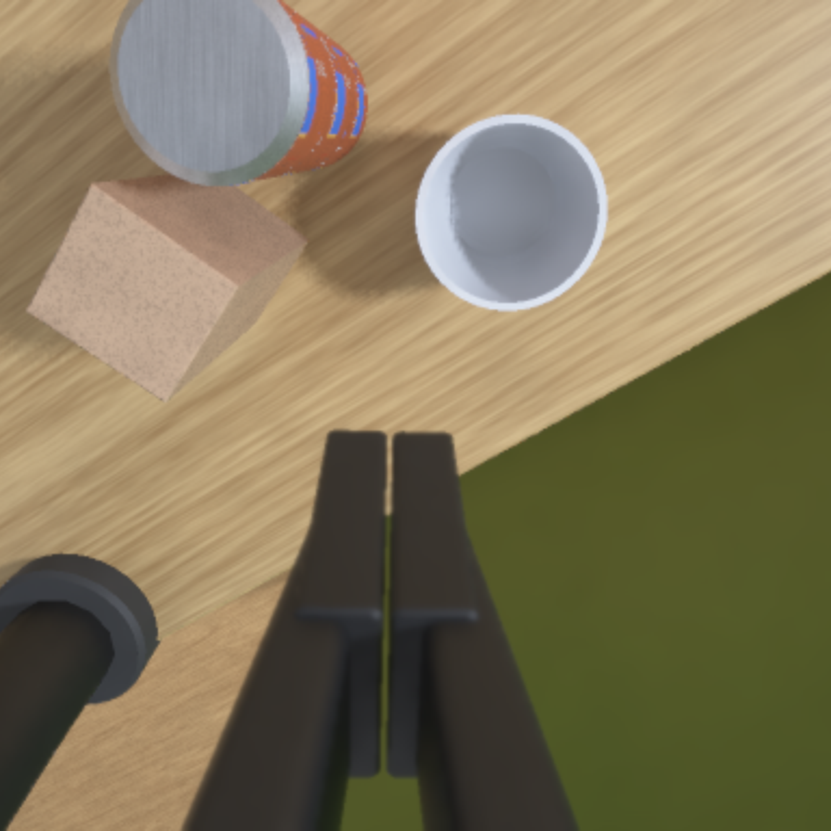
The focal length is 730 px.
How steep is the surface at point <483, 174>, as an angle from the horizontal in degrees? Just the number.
0

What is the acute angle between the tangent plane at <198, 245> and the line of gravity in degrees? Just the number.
1

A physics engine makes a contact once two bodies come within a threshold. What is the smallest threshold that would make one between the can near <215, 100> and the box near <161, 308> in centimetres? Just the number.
2.1

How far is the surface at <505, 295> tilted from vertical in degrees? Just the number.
5

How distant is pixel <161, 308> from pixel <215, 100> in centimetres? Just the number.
6.9

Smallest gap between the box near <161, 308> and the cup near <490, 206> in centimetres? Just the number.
5.4

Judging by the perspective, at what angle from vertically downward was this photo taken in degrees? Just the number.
21

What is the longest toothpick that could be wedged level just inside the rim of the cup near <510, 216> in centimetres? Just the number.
6.2

